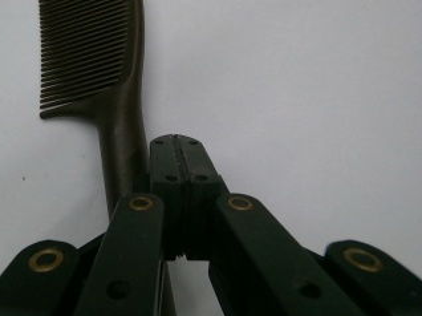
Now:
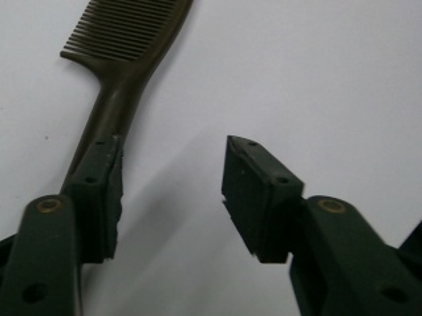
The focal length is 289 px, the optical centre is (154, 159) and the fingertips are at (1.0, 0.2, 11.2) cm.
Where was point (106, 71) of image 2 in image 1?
[95, 107]
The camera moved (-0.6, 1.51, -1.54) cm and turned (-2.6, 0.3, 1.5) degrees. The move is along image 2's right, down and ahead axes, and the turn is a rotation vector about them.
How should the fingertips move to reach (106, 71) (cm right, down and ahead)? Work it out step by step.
In image 1: (95, 107)
Lens distortion: small
Corrected for the turn = (95, 107) rotated by (2.6, -0.3, -1.5) degrees = (91, 95)
Parallax in y = 95 − 71 = 24 px
Pixels from centre = 95 − 159 = -64 px
Depth = (focal length × move down − pixels from centre × move ahead) / parallax = (289 × 1.51 − (-64) × (-1.54)) / 24 = (436.39 − 98.56) / 24 = 337.83 / 24 = 14.1 cm
Right of the camera = (x − centre x) × depth / focal length = (106 − 154) × 14.1 / 289 = -2.3 cm
Down from the camera = (y − centre y) × depth / focal length = (71 − 159) × 14.1 / 289 = -4.3 cm
From the fingertips = (right, down, depth) − fingertips = (-2.3, -4.3, 14.1) − (1.0, 0.2, 11.2) = (-3.3, -4.5, 2.9) cm
If I closed now, would that point be between the fingertips? no
